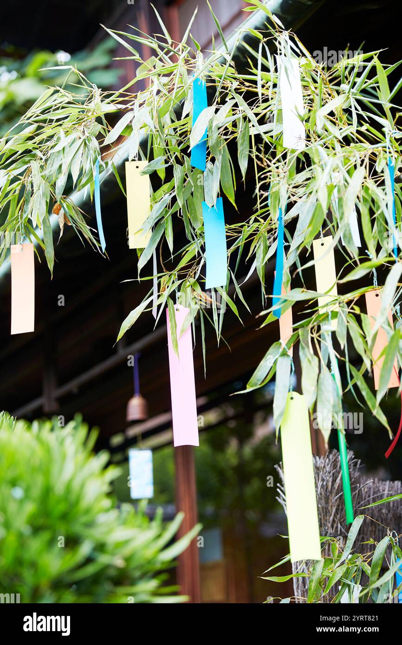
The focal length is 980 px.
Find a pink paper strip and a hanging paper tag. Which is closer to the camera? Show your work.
Pink paper strip: at (183, 383), depth ≈ 178.1 cm
Hanging paper tag: at (299, 480), depth ≈ 155.4 cm
Depths: 155.4 < 178.1
Closer to the camera: hanging paper tag
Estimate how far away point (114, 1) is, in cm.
390.5
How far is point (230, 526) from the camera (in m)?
5.93
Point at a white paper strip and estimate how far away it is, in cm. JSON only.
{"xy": [291, 102], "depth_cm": 165.1}
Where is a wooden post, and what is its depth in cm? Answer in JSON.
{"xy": [188, 522], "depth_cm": 416.0}
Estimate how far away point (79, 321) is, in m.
3.94
